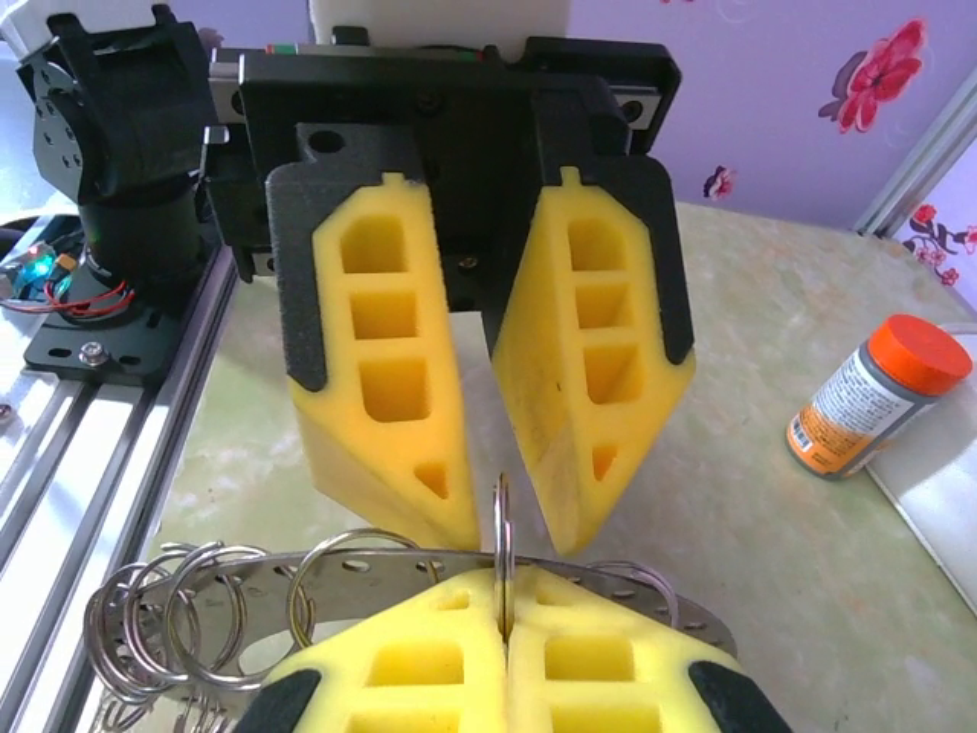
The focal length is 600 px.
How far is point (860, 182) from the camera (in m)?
0.740
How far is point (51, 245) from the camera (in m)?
0.385
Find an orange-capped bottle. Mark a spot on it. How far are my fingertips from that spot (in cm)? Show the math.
Where the fingertips would meet: at (503, 600), depth ≈ 9.3 cm
Orange-capped bottle: at (910, 362), depth ≈ 33.2 cm
Ahead = object depth - fingertip depth = 33.2 - 9.3 = 23.9 cm
Right of the fingertips ≈ 23.4 cm
Down from the fingertips ≈ -3.9 cm
Total distance = sqrt(ahead^2 + right^2 + down^2) = sqrt(23.9^2 + 23.4^2 + (-3.9)^2) = 33.7 cm
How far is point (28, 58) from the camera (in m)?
0.278
